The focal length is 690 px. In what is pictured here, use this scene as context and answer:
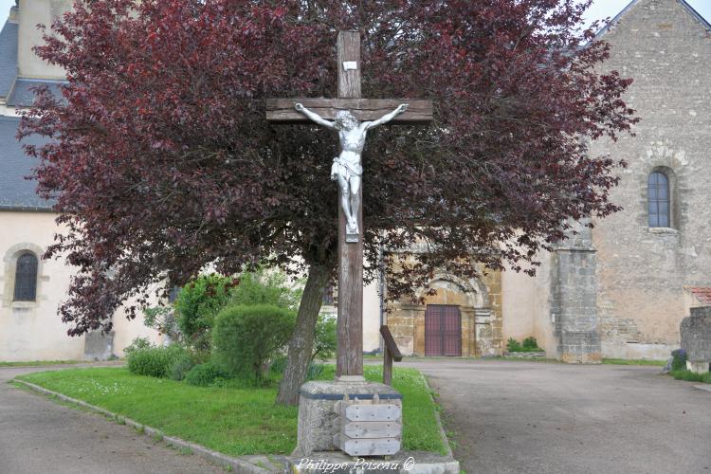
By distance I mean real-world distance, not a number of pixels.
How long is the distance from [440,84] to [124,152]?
3486mm

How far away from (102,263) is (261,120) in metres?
3.72

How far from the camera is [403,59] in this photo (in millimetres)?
8742

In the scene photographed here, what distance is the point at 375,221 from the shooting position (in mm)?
8625

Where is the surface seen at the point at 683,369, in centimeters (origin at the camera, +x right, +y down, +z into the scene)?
(747, 302, 1575)

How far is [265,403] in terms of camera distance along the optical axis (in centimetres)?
948

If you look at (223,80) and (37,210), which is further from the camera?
(37,210)

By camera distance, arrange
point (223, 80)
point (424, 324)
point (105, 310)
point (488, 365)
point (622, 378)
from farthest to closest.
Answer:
1. point (424, 324)
2. point (488, 365)
3. point (622, 378)
4. point (105, 310)
5. point (223, 80)

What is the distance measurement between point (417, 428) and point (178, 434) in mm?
2705

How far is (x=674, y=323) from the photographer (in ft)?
72.2

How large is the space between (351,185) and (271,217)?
261 cm

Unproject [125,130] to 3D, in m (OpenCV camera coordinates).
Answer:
(-2.26, -1.05, 6.79)

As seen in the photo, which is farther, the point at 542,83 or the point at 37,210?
the point at 37,210

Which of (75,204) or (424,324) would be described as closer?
(75,204)

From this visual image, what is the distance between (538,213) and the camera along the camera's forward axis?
792 centimetres

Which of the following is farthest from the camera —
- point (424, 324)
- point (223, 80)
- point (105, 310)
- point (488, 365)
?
point (424, 324)

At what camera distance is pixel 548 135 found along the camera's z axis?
8398mm

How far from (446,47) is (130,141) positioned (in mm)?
3535

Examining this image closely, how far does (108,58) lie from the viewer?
8.45 meters

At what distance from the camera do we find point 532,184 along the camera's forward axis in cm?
773

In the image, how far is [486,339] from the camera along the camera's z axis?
23.8m

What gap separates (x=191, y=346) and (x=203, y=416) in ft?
20.9

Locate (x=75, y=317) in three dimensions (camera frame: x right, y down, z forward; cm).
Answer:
(-369, 106, 910)
